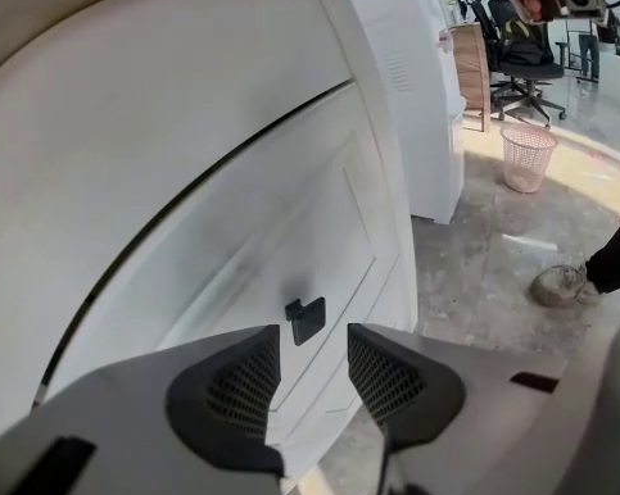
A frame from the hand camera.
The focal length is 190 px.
Check whether the distance from the camera to pixel (285, 208) exceeds 3 in. Reply YES or NO.
YES
Which is the more distant of pixel (449, 222) and the drawer @ (279, 259)?
Pixel (449, 222) is farther.
Distance of pixel (344, 123) from the lens (inches)?
I'd estimate 5.1 in.
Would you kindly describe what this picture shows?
A gripper with two dark, textured fingers is in front of a white cabinet with a small black handle, with a pink wastebasket, an office chair and someone's shoe on the floor beyond.
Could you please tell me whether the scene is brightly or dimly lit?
Fairly brightly lit
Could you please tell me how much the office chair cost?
I can't tell from the photo.
What's the z-distance of pixel (360, 208) from the camera (inches)?
The depth is 5.6 in.
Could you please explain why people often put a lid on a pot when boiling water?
A lid traps heat, so the water boils faster and uses less energy.
